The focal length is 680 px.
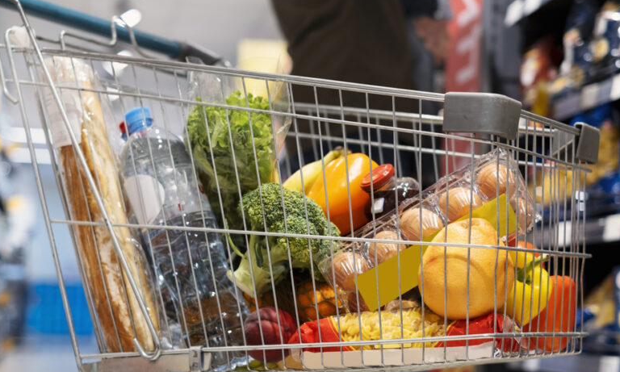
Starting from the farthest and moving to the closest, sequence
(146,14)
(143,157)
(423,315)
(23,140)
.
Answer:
(23,140) → (146,14) → (143,157) → (423,315)

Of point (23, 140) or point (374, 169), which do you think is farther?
point (23, 140)

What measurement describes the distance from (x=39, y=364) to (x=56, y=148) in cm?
766

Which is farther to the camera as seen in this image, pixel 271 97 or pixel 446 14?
pixel 446 14

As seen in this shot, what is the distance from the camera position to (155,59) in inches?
35.2

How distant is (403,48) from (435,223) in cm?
111

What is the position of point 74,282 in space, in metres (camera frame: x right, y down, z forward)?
(-6.18, 2.53, 17.99)

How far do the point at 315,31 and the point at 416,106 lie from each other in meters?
0.36

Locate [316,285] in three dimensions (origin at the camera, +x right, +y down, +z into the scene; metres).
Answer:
(0.01, 0.15, 0.99)

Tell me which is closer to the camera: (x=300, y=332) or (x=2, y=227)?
(x=300, y=332)

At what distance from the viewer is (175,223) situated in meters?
0.98

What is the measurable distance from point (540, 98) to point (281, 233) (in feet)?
5.53

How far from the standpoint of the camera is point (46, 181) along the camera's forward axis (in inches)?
611

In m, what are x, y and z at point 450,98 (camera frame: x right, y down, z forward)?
(0.18, -0.11, 0.84)

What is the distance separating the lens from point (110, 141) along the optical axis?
1.06 m

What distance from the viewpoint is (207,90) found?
1.04m

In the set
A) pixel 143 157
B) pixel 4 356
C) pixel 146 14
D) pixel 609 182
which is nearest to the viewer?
pixel 143 157

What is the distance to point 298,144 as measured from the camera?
1.11 m

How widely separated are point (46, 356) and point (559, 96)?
872 centimetres

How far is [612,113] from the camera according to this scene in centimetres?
206

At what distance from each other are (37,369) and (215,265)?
7.01m

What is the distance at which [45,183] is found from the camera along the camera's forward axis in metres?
15.0

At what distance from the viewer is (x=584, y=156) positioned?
1021mm
